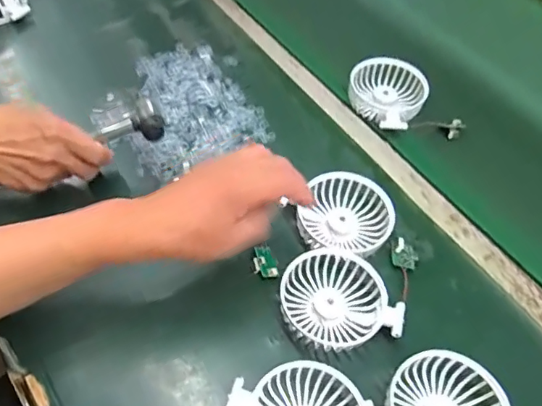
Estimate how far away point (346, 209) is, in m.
0.48
